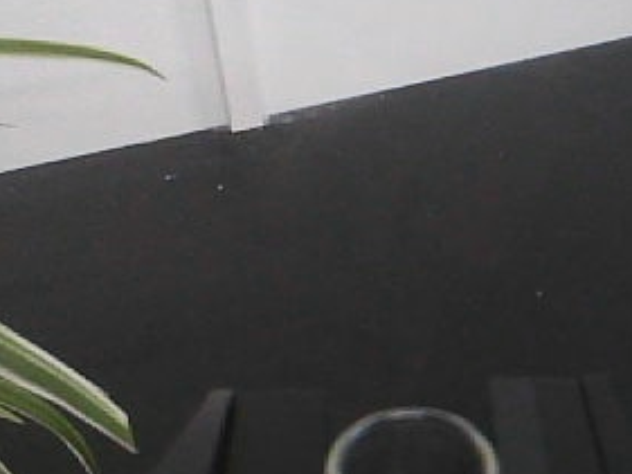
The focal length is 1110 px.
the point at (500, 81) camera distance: 0.833 m
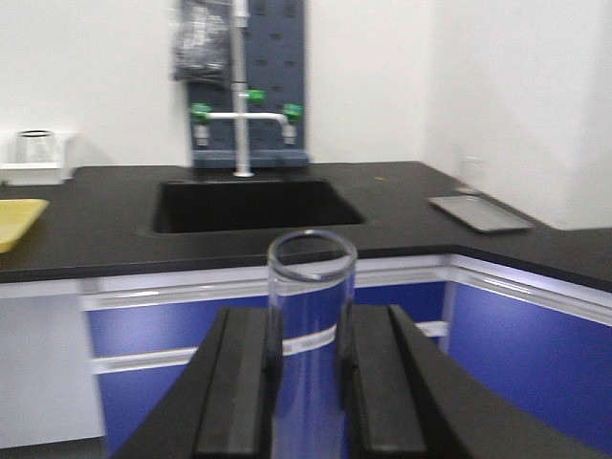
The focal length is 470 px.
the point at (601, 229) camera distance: 1.130 m
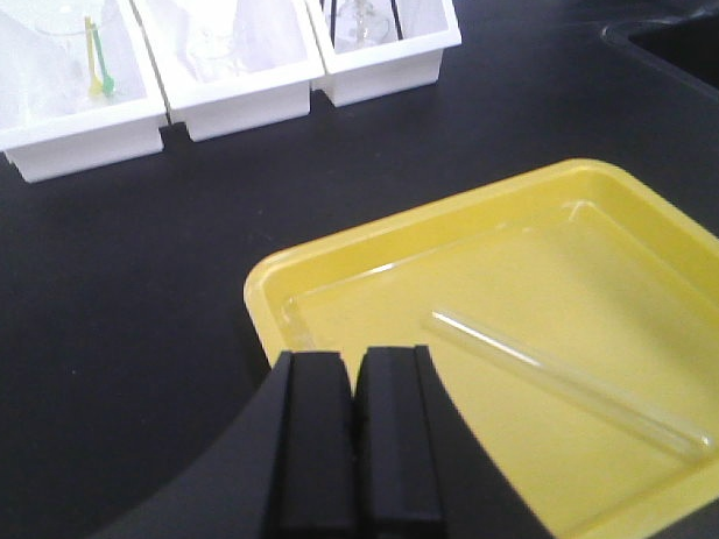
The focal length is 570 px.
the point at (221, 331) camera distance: 0.415 m
